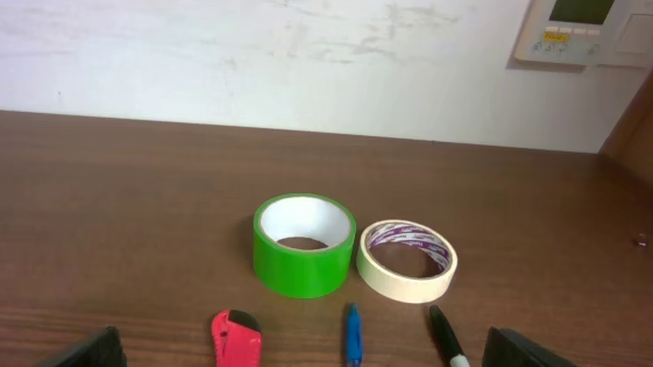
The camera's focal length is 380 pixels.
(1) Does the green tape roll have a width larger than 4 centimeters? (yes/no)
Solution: Yes
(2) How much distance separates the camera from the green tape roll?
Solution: 30.6 centimeters
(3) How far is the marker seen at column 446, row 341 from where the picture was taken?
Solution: 29.1 centimeters
